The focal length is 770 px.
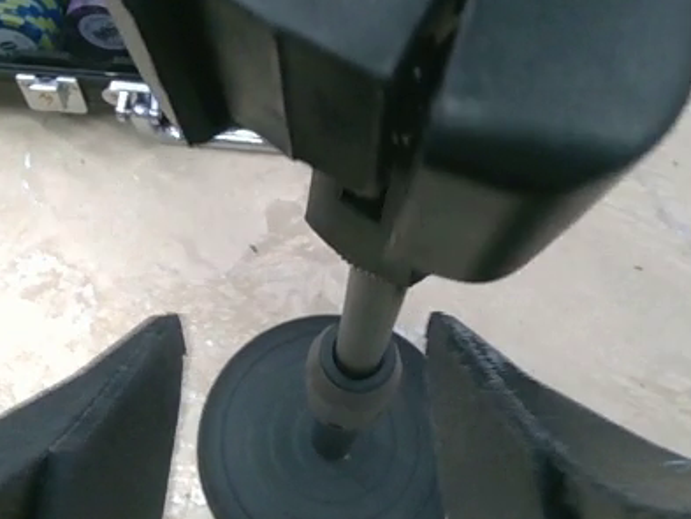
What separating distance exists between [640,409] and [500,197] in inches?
11.96

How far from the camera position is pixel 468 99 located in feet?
0.210

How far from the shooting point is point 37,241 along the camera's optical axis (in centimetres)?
34.9

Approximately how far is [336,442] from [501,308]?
0.106 meters

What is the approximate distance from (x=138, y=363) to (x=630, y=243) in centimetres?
30.7

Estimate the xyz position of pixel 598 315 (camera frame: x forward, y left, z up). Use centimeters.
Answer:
(35.6, -11.5, -2.6)

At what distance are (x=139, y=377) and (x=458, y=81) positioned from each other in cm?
7.1

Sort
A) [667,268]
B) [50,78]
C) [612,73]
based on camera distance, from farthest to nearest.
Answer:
[667,268], [50,78], [612,73]

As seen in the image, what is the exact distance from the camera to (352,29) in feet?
0.224

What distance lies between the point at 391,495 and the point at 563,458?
0.762ft

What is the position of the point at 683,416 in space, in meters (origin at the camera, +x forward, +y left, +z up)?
(0.341, -0.147, -0.068)

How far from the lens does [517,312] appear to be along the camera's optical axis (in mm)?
353

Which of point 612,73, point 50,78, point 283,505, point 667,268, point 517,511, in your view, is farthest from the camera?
point 667,268

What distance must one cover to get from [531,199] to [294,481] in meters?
0.256

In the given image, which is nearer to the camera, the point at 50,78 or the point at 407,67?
the point at 407,67

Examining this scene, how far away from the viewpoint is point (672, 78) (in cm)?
6.3

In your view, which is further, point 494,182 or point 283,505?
point 283,505

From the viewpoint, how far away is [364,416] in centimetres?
20.4

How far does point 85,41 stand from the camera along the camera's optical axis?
1.196ft

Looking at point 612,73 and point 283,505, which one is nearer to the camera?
point 612,73

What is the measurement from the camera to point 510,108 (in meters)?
0.064

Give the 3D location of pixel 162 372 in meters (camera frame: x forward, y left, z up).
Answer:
(0.127, 0.031, -0.019)

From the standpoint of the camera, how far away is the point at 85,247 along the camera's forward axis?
0.350 meters
